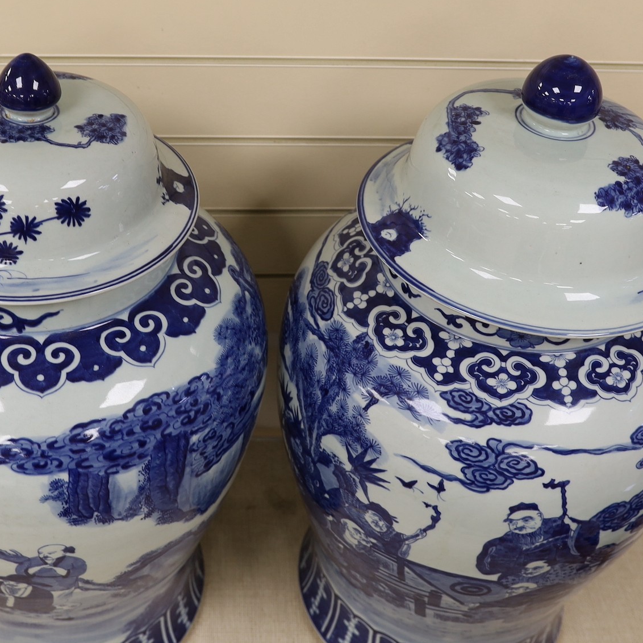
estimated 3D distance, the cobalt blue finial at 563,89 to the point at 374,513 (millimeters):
330
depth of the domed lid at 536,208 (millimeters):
761
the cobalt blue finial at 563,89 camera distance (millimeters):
772
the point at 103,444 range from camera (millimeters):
781
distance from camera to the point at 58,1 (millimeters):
950
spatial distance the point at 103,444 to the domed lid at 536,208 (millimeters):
331
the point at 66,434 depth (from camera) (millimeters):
774
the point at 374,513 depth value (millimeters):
837
